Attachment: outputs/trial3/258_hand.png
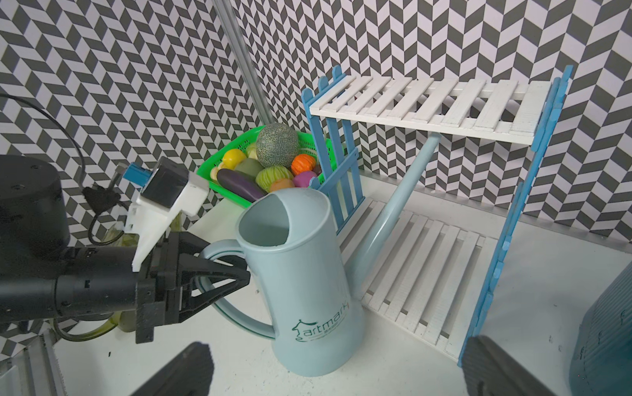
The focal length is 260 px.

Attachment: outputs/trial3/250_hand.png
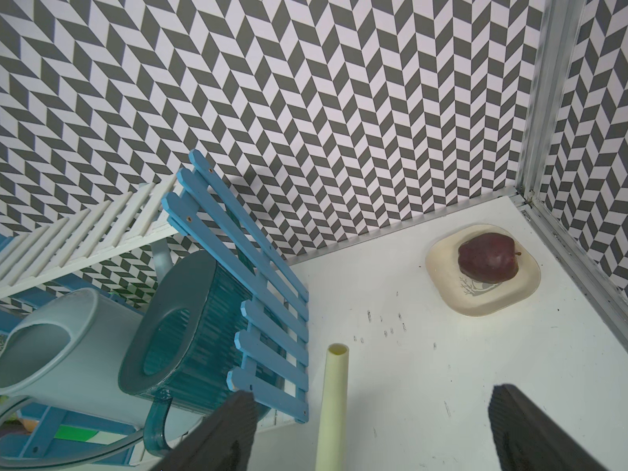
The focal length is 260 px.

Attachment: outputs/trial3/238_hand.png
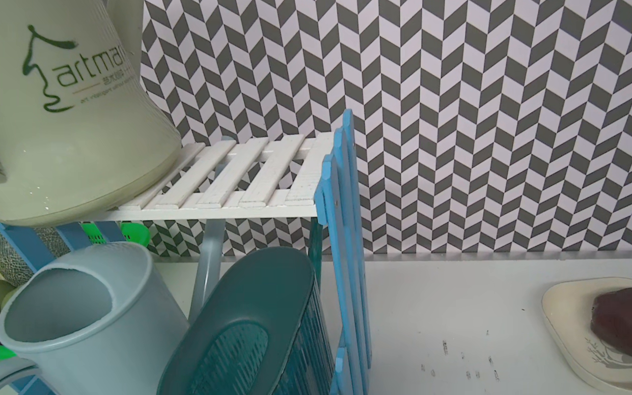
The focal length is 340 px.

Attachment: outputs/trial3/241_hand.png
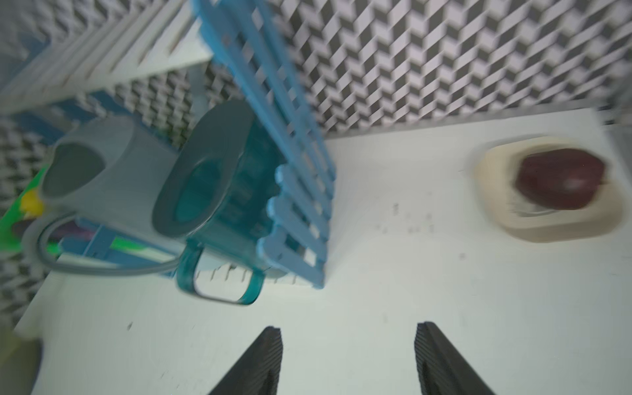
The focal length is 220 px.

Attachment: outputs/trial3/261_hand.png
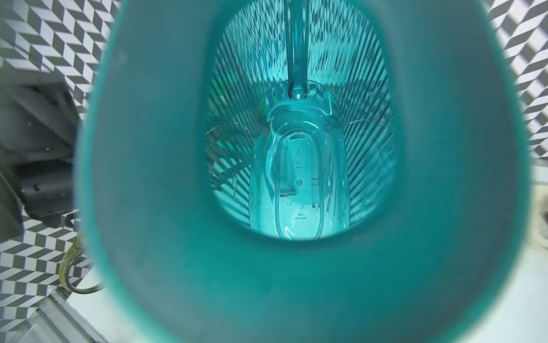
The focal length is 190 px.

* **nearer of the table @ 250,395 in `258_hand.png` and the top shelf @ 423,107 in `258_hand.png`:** top shelf
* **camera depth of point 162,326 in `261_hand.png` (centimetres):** 6.5
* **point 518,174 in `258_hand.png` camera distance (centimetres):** 46.6
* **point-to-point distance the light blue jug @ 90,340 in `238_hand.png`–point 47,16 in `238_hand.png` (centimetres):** 17.0
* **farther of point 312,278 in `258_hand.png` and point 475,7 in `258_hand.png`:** point 475,7 in `258_hand.png`
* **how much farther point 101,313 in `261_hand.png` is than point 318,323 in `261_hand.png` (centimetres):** 37.2
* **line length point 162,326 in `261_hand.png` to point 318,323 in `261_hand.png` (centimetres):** 5.4
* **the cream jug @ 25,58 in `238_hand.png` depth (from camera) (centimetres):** 16.2
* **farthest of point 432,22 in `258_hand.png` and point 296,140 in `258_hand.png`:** point 296,140 in `258_hand.png`
